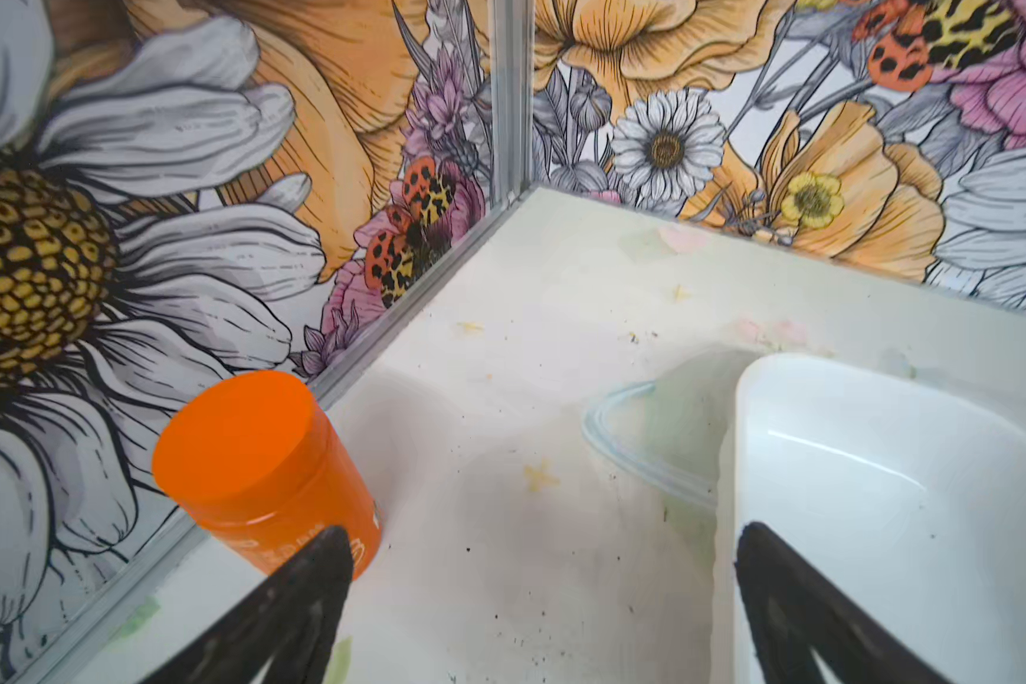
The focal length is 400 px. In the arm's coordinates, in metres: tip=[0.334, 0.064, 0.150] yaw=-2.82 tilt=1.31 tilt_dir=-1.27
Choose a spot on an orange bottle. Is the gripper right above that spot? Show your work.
Orange bottle: pixel (251, 462)
Spot straight below the gripper: (529, 676)
Gap right in the picture ~ -0.098 m
Gap up in the picture ~ 0.037 m
Picture right, in the arm's axes = (cos(yaw), sin(yaw)) = (cos(-2.82), sin(-2.82)) = (-0.949, -0.316)
Picture up, in the arm's axes = (-sin(yaw), cos(yaw)) = (0.316, -0.949)
Move = gap right * picture right + gap up * picture up = -0.098 * (-0.949, -0.316) + 0.037 * (0.316, -0.949) = (0.105, -0.004) m
Target = tip + move = (0.334, 0.064) + (0.105, -0.004) = (0.439, 0.060) m
Length of the move = sqrt(0.105**2 + (-0.004)**2) = 0.105 m
Lined up (within 0.02 m)? 0.105 >= 0.02, so no
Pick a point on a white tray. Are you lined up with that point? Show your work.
White tray: pixel (936, 511)
Spot straight below the gripper: (529, 676)
Gap right in the picture ~ 0.247 m
Gap up in the picture ~ 0.070 m
Picture right, in the arm's axes = (cos(yaw), sin(yaw)) = (cos(-2.82), sin(-2.82)) = (-0.949, -0.316)
Picture up, in the arm's axes = (-sin(yaw), cos(yaw)) = (0.316, -0.949)
Move = gap right * picture right + gap up * picture up = 0.247 * (-0.949, -0.316) + 0.070 * (0.316, -0.949) = (-0.212, -0.144) m
Target = tip + move = (0.334, 0.064) + (-0.212, -0.144) = (0.122, -0.080) m
Length of the move = sqrt((-0.212)**2 + (-0.144)**2) = 0.256 m
Lined up (within 0.02 m)? 0.256 >= 0.02, so no
